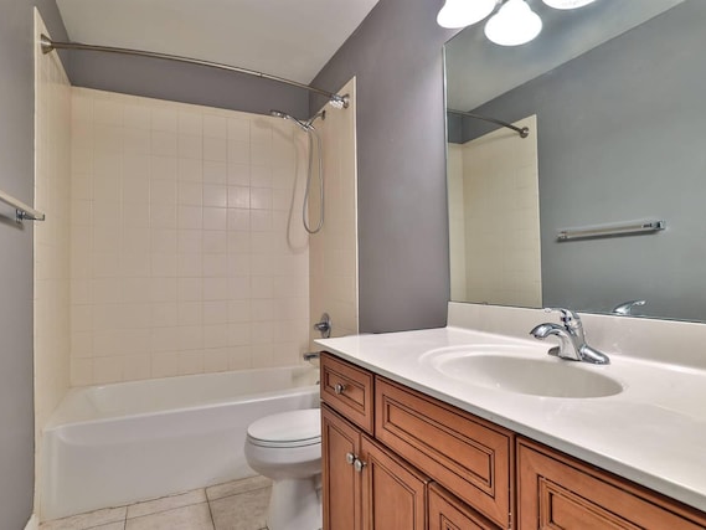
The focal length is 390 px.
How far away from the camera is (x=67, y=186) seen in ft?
7.53

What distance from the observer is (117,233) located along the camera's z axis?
2473 millimetres

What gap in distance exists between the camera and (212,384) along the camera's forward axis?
8.58 feet

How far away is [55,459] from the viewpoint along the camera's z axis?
1709 mm

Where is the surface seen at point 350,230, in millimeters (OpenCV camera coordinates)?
(-13, -204, 2304)

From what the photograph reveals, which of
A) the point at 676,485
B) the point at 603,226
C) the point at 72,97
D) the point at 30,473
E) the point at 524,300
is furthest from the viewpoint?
the point at 72,97

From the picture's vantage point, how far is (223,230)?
2733 mm

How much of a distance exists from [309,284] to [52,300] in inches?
59.4

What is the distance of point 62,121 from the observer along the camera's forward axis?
7.18ft

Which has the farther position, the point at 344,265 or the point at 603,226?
the point at 344,265

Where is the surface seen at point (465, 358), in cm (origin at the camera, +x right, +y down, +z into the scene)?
(32, 26, 109)

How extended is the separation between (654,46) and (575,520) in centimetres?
108

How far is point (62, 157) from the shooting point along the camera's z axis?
2175mm

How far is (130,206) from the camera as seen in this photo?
8.22ft

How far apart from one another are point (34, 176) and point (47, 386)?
95cm

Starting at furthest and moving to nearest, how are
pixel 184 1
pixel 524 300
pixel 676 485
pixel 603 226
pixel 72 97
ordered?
pixel 72 97, pixel 184 1, pixel 524 300, pixel 603 226, pixel 676 485

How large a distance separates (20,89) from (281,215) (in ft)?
5.20

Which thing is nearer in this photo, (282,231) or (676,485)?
(676,485)

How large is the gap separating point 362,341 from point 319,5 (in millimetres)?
1772

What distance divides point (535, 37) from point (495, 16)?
191 mm

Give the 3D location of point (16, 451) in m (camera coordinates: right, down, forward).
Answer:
(-1.19, 0.66, 1.42)

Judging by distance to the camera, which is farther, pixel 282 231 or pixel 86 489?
pixel 282 231

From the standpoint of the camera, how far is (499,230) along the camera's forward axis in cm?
139
